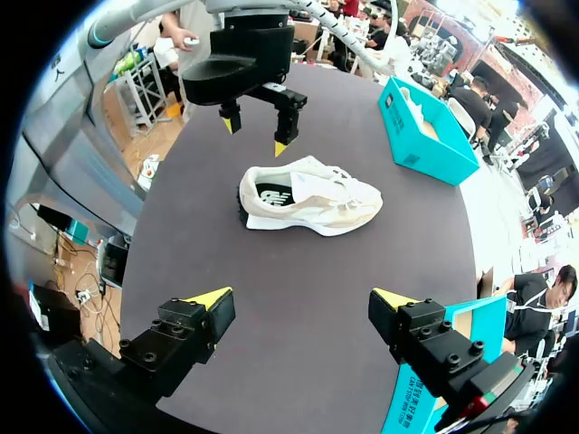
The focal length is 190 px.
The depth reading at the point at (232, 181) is 39.8 cm.
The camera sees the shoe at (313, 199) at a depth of 29.1 cm.
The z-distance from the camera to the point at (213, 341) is 7.6 cm.
